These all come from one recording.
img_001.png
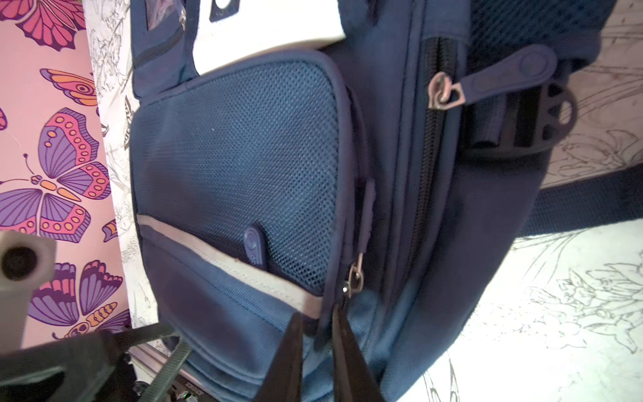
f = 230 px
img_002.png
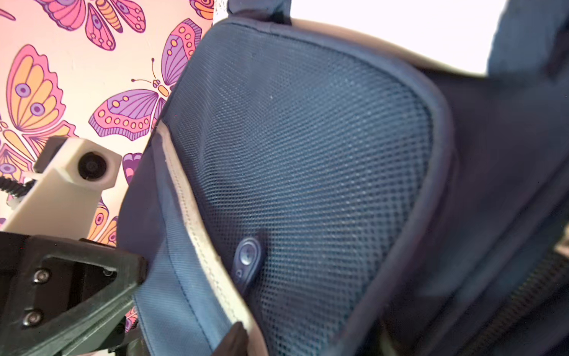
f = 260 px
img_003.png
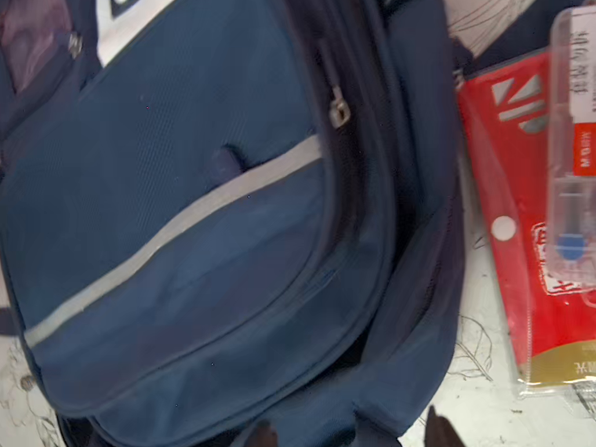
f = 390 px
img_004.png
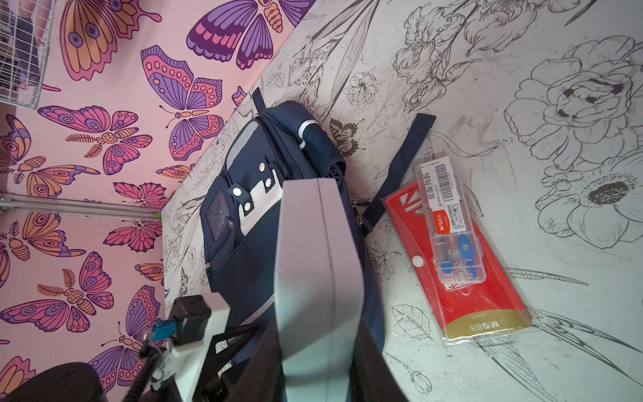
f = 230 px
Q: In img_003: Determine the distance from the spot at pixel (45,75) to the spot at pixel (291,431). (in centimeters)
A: About 28.1 centimeters
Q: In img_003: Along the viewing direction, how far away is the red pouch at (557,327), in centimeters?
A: About 18.7 centimeters
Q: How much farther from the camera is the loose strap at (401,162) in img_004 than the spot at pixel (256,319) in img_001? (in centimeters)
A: 16.6 centimeters
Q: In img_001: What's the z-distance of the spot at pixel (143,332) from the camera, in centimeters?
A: About 16.0 centimeters
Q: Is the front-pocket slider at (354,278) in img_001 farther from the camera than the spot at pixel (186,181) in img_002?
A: No
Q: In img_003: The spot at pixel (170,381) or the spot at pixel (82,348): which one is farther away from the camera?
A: The spot at pixel (82,348)
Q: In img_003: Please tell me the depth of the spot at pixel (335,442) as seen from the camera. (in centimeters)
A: About 19.3 centimeters
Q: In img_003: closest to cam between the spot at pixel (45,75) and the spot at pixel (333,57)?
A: The spot at pixel (333,57)
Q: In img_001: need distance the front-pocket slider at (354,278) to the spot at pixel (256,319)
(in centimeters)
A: About 6.7 centimeters
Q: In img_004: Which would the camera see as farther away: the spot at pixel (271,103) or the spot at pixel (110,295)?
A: The spot at pixel (110,295)
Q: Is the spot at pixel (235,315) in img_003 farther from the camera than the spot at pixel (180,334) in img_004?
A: No
